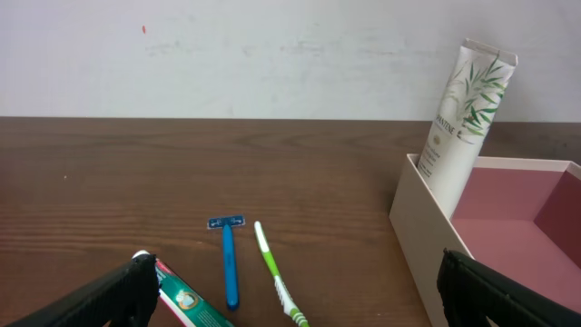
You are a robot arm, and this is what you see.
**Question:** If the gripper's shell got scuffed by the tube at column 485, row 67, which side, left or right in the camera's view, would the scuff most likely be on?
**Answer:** Right

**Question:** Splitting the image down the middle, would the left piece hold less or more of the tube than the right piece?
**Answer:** Less

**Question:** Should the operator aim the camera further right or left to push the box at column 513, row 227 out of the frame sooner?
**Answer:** Left

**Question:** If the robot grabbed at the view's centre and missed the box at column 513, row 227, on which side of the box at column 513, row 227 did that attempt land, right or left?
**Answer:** Left

